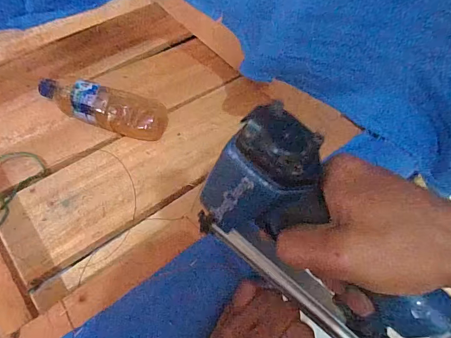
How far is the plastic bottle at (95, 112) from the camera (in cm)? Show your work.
Edge pixels: (37, 86), (167, 126)
Actual span ~ 23.0 cm
Span in pixels = sqrt((167 - 37)**2 + (126 - 86)**2) = 136 px
Focal length ~ 340 px
Distance from the camera = focal length * actual span / span in pixels = 340 * 23.0 / 136 = 57.5 cm
